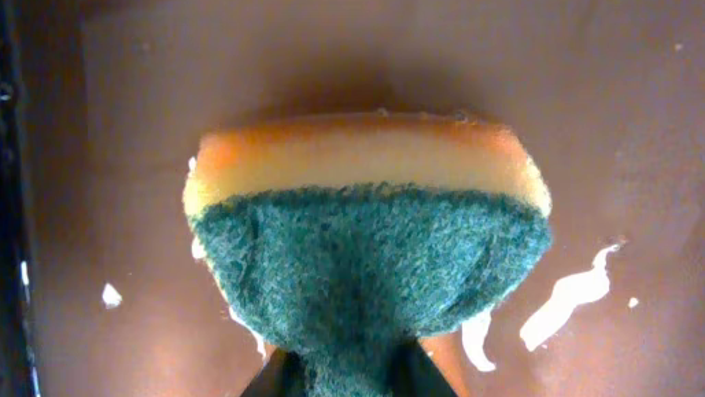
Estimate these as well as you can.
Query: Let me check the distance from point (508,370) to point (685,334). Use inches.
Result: ~1.8 in
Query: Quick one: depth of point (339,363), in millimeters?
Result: ~74 mm
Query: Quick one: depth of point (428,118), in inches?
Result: ~3.2 in
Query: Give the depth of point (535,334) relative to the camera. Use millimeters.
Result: ~107 mm
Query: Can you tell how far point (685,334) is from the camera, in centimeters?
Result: ~10.9 cm
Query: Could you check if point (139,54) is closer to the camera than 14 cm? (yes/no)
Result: yes
